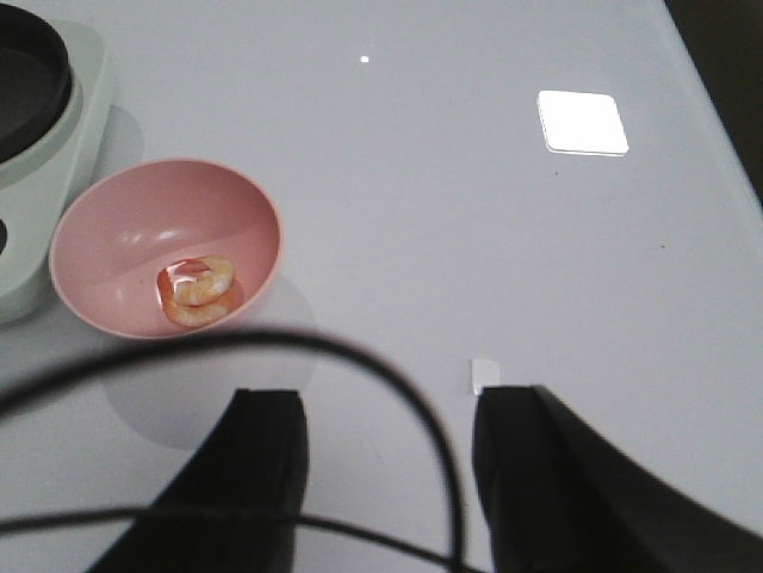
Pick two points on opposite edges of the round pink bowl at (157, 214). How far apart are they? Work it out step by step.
Real span ≈ 11.4 cm
Edges: (147, 162), (183, 333)
Span in pixels = √((183 − 147)² + (333 − 162)²) = 175 px
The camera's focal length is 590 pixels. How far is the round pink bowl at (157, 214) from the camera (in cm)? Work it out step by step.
Depth = focal length × real span / span in pixels = 590 × 11.4 / 175 = 38.4 cm
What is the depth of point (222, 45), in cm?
55.1
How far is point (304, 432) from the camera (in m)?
0.105
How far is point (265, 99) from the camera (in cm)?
51.7
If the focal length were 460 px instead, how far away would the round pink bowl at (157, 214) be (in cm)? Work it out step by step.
Depth = focal length × real span / span in pixels = 460 × 11.4 / 175 = 30.0 cm
